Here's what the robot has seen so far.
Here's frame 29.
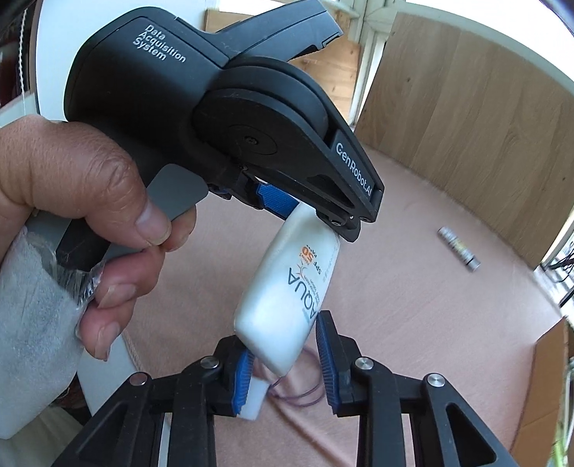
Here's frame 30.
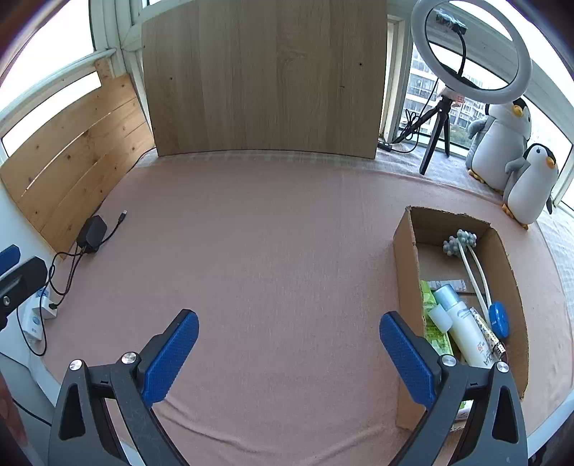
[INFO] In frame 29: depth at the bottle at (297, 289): 10.3 cm
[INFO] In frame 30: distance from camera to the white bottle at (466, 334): 16.7 cm
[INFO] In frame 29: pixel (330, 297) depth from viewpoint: 20.4 cm
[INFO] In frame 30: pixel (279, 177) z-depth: 39.3 cm
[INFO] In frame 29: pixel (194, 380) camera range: 6.3 cm
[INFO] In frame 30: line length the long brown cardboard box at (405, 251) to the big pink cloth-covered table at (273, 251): 17.0 cm
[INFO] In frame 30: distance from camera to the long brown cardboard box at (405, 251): 23.6 cm
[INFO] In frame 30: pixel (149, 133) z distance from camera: 52.1 cm
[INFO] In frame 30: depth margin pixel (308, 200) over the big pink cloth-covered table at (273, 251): 5.6 cm
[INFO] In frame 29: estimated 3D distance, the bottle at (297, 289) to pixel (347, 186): 4.9 cm
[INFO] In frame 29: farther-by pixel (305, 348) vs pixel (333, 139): 9.3 cm
